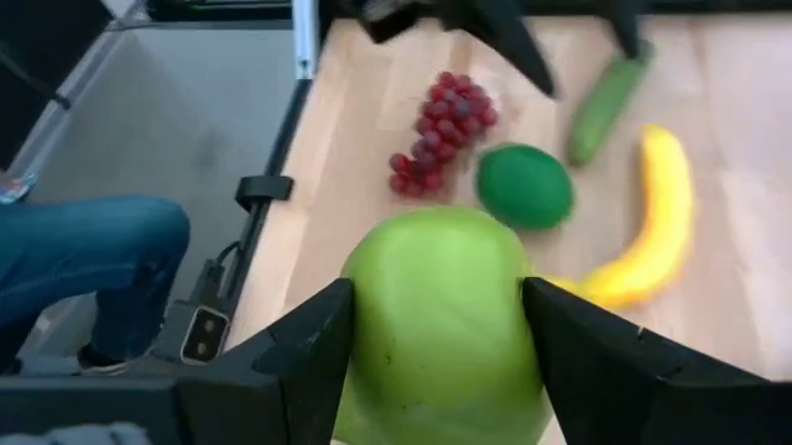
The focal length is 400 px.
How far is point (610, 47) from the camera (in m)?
0.439
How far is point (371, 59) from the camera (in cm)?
48.2
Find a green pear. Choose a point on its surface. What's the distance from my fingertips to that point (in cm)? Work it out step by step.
Where the fingertips would meet: at (436, 293), depth ≈ 10.9 cm
Green pear: at (443, 388), depth ≈ 8.9 cm
Ahead = object depth − fingertip depth = 8.9 − 10.9 = -2.0 cm
Right of the fingertips ≈ 0.0 cm
Down from the fingertips ≈ 1.8 cm
Straight-line distance = √(ahead² + right² + down²) = √((-2.0)² + 0.0² + 1.8²) = 2.7 cm
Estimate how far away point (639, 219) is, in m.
0.348
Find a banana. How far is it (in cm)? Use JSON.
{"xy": [628, 279], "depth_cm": 29.8}
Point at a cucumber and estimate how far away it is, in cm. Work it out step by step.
Pixel: (606, 100)
Opposite edges: (591, 91), (622, 110)
Size in pixels = √((622 − 591)² + (110 − 91)²) = 36 px
True size ≈ 3.3 cm
Depth = focal length × true size / size in pixels = 400 × 3.3 / 36 = 36.7 cm
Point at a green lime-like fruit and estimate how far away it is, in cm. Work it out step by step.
Pixel: (524, 183)
Opposite edges: (477, 186), (572, 186)
Size in pixels = 572 − 477 = 95 px
True size ≈ 7.5 cm
Depth = focal length × true size / size in pixels = 400 × 7.5 / 95 = 31.6 cm
